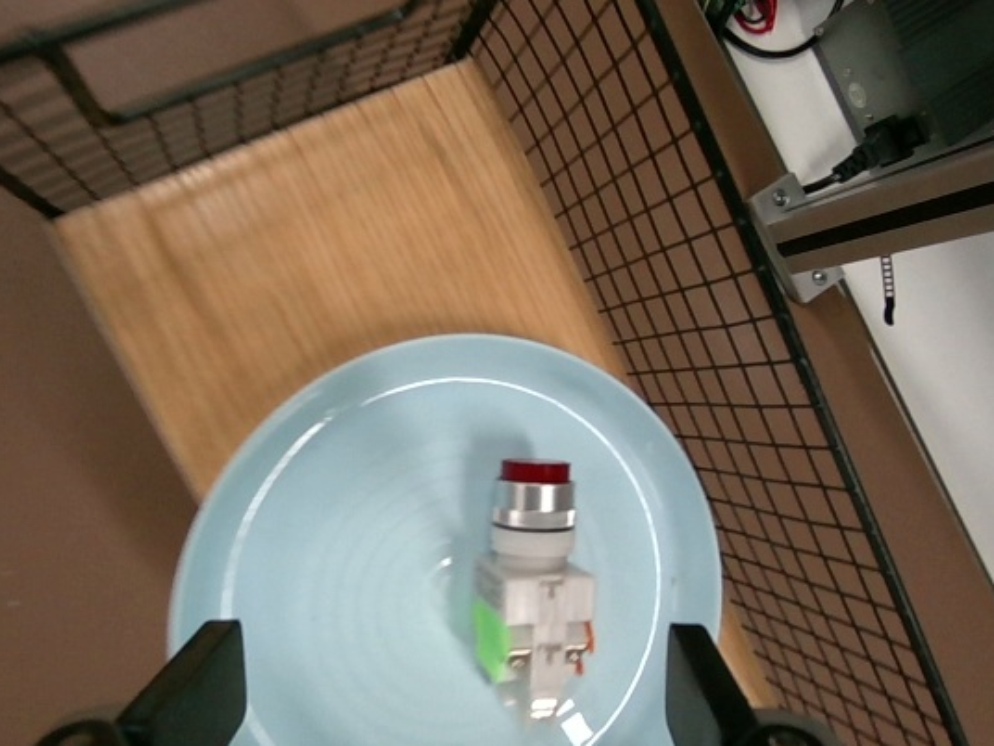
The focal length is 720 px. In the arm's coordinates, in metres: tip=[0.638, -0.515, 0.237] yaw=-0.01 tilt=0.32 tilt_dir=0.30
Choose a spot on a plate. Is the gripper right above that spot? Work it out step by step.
Plate: pixel (340, 533)
Going straight down, the gripper lands at: (395, 577)
Error right in the picture ≈ -0.018 m
Error up in the picture ≈ 0.017 m
Picture right, in the arm's axes = (cos(yaw), sin(yaw)) = (cos(-0.01), sin(-0.01)) = (1.000, -0.010)
Picture up, in the arm's axes = (-sin(yaw), cos(yaw)) = (0.010, 1.000)
Move = error right * picture right + error up * picture up = -0.018 * (1.000, -0.010) + 0.017 * (0.010, 1.000) = (-0.018, 0.017) m
New position = tip + move = (0.638, -0.515) + (-0.018, 0.017) = (0.620, -0.498) m
Distance to move = sqrt((-0.018)^2 + 0.017^2) = 0.025 m
Lined up (within 0.02 m)? 0.025 >= 0.02, so no
